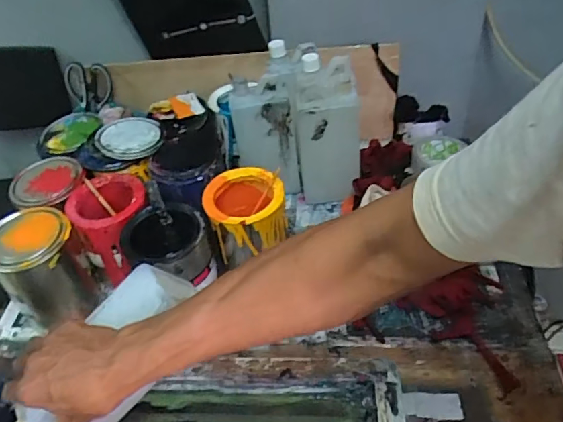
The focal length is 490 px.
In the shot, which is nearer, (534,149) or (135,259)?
(534,149)

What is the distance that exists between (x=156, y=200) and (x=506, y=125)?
0.45 m

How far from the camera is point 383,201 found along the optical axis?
0.39 meters

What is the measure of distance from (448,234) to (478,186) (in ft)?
0.13

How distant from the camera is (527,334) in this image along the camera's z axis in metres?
0.63

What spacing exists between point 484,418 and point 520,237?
12.89 inches

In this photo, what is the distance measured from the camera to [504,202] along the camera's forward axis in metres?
0.31

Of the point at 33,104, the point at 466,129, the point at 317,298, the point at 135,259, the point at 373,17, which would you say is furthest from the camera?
the point at 373,17

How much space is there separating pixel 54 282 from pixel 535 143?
1.973 ft

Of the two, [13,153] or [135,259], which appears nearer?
[135,259]

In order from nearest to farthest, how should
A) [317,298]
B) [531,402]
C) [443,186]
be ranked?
[443,186] → [317,298] → [531,402]

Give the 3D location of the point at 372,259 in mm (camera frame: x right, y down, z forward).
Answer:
(71, 38, 394)

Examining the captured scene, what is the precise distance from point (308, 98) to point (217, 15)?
27.3cm

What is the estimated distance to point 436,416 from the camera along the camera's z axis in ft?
1.90

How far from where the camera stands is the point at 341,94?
27.73 inches

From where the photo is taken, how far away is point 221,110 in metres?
0.82

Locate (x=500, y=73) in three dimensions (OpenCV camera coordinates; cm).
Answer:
(38.9, -24.5, 87.2)

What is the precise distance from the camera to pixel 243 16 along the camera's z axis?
2.833 feet

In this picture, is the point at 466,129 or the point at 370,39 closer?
the point at 466,129

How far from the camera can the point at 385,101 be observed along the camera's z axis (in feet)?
2.94

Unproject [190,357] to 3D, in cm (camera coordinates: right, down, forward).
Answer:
(-7.5, 12.0, 40.8)

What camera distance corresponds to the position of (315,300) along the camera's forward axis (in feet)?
1.34

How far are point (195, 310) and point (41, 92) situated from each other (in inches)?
30.51
